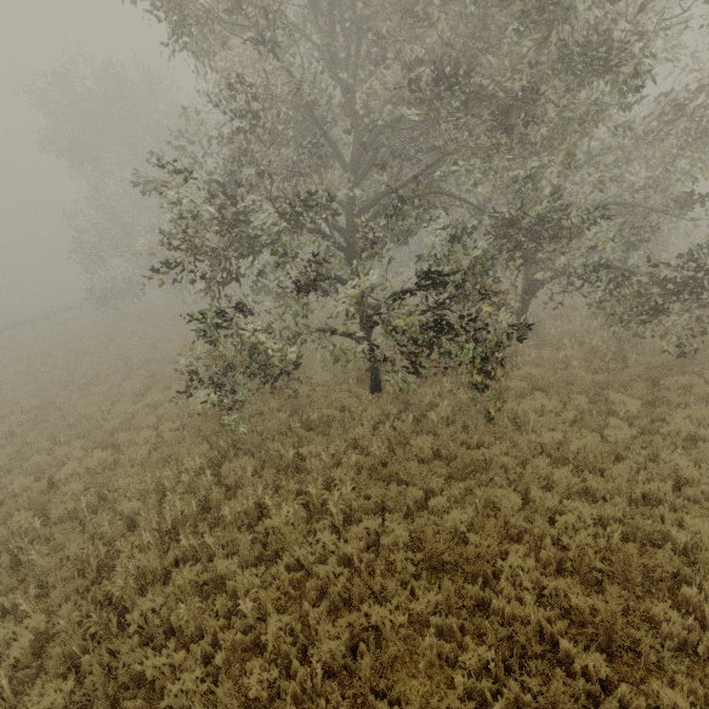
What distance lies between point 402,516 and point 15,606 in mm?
7044

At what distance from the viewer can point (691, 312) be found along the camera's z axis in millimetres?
9530

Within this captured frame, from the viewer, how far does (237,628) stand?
5571 millimetres

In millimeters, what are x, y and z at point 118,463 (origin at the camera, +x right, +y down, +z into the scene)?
(-6784, 3143, 10960)

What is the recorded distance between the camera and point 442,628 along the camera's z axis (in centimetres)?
534

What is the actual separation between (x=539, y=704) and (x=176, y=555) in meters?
6.26

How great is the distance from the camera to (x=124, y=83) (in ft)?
82.8

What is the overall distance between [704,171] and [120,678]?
587 inches

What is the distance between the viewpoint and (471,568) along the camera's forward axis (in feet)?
19.8

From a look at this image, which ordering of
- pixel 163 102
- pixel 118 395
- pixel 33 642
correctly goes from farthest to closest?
pixel 163 102
pixel 118 395
pixel 33 642

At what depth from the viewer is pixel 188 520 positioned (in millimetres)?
7737

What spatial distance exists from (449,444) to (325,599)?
167 inches

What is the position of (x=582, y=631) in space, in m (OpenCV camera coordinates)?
(3.07, 3.76, 5.17)

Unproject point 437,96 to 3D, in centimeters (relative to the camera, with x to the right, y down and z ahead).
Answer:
(150, -465, 721)

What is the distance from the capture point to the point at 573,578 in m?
5.43

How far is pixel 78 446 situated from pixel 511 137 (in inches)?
555

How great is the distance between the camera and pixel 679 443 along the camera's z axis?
771 centimetres

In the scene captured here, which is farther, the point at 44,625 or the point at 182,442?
the point at 182,442

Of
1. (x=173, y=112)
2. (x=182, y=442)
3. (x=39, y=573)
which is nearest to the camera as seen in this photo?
(x=39, y=573)

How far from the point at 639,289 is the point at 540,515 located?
6733 mm

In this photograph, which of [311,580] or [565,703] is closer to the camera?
[565,703]

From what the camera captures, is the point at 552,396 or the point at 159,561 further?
the point at 552,396
